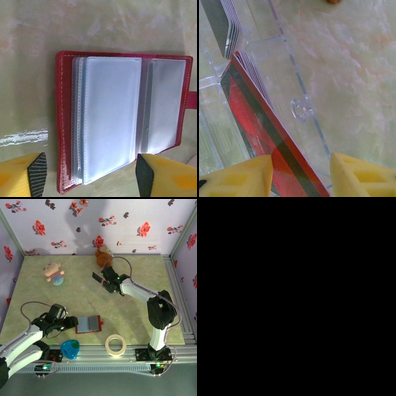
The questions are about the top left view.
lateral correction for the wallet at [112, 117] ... right
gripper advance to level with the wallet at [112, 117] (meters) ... 0.045
